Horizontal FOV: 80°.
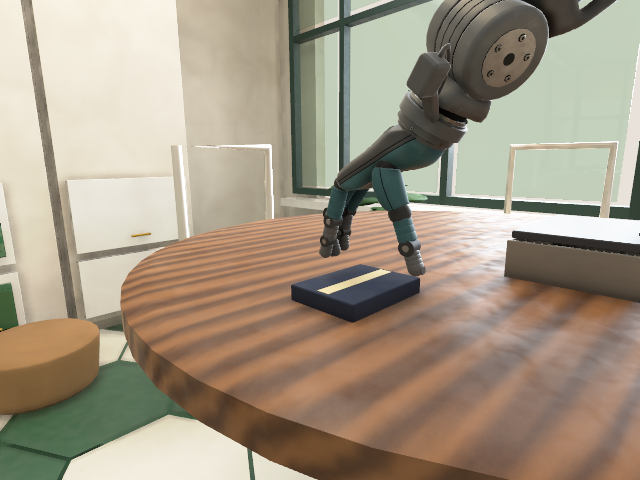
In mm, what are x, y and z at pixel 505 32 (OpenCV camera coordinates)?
(134, -150, 277)

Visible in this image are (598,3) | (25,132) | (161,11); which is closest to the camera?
(598,3)

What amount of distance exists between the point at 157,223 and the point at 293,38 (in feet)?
7.146

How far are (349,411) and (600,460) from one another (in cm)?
13.2

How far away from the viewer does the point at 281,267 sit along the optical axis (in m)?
0.555

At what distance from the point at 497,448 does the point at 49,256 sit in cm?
214.7

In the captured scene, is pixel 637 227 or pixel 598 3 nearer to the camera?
pixel 598 3

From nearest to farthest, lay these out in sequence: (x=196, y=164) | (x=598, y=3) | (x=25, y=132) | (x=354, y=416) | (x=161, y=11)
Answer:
1. (x=354, y=416)
2. (x=598, y=3)
3. (x=25, y=132)
4. (x=161, y=11)
5. (x=196, y=164)

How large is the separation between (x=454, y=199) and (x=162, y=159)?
5.967 feet

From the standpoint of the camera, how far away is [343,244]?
47.2 centimetres

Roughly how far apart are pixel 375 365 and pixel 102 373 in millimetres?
1755

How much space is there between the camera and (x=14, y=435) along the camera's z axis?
4.213ft

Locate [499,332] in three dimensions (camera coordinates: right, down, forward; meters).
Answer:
(0.159, 0.082, 0.339)

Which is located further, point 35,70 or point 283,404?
point 35,70

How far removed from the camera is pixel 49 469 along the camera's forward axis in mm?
1140

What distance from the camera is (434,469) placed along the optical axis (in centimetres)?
20.3

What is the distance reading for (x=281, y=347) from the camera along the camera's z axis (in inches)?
12.43

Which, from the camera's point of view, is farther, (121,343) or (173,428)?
(121,343)

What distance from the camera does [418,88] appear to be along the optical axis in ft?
0.885

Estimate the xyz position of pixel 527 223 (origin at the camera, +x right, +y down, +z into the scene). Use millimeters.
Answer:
(496, -39, 918)

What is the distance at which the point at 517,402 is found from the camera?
9.50 inches

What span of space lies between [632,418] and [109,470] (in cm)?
134.3

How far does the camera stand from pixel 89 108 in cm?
187.3
